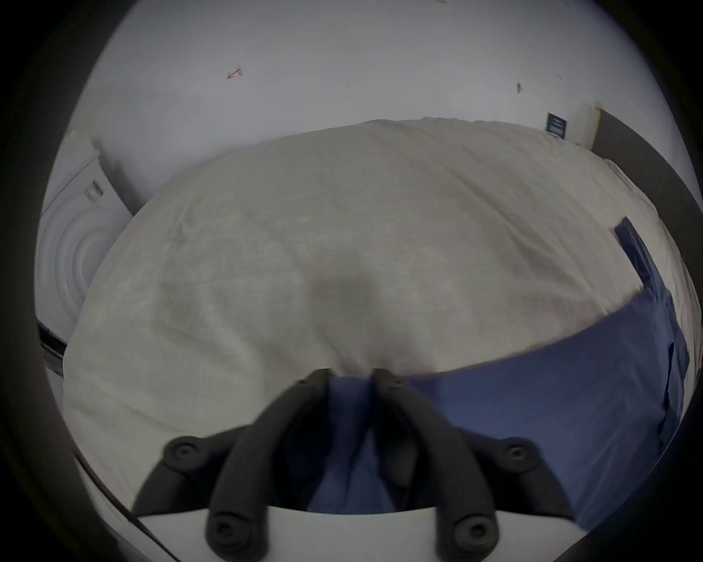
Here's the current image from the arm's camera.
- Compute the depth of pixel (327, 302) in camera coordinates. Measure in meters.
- About 0.140 meters.
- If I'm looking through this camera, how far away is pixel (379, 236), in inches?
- I'd say 6.7 inches.
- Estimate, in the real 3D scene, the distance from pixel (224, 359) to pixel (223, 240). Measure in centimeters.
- approx 13.9 centimeters
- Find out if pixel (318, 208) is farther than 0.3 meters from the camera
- no
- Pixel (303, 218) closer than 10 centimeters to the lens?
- no
